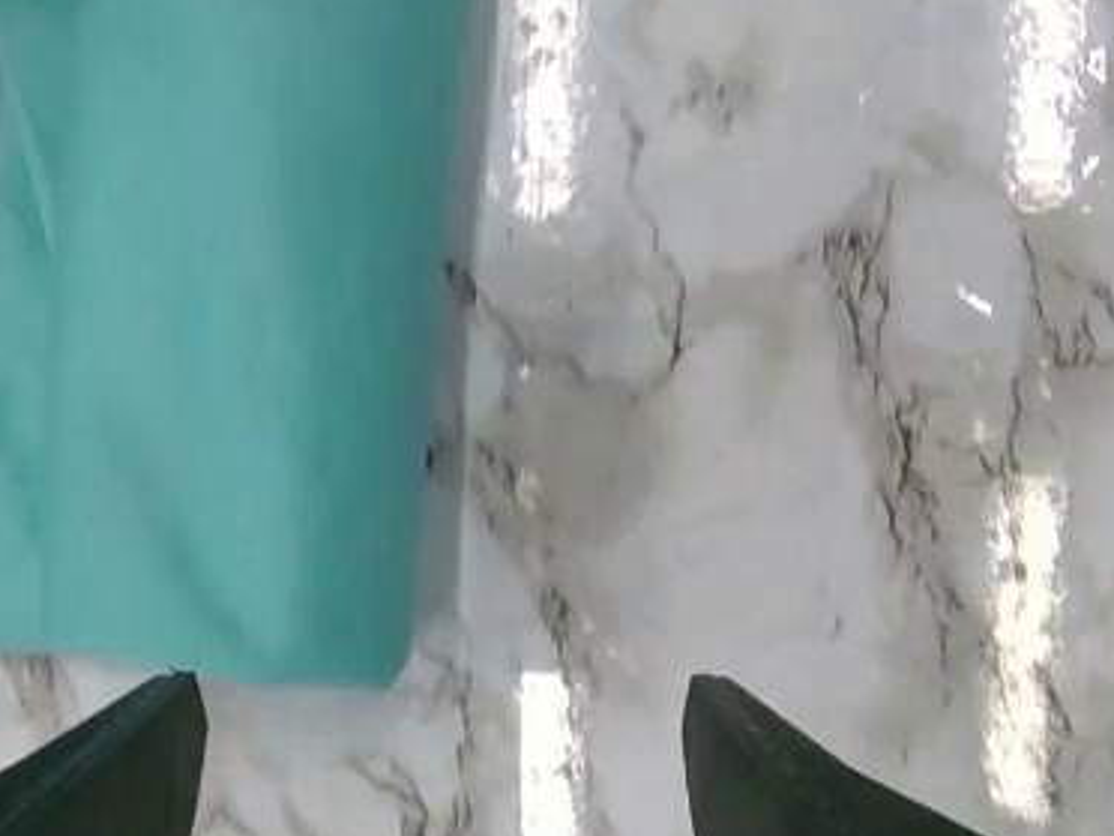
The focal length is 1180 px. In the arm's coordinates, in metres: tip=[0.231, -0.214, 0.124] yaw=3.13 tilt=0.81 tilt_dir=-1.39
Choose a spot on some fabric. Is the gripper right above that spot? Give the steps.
Fabric: at (199, 22)
Going straight down, the gripper lands at: (554, 597)
Offset right in the image ≈ -0.055 m
Offset up in the image ≈ 0.106 m
Image right, in the arm's axes = (cos(yaw), sin(yaw)) = (cos(3.13), sin(3.13)) = (-1.000, 0.012)
Image up, in the arm's axes = (-sin(yaw), cos(yaw)) = (-0.012, -1.000)
Move = offset right × image right + offset up × image up = -0.055 × (-1.000, 0.012) + 0.106 × (-0.012, -1.000) = (0.054, -0.107) m
New position = tip + move = (0.231, -0.214) + (0.054, -0.107) = (0.285, -0.321) m
Length of the move = √(0.054² + (-0.107)²) = 0.120 m
Lined up (within 0.02 m)? 0.120 ≥ 0.02, so no
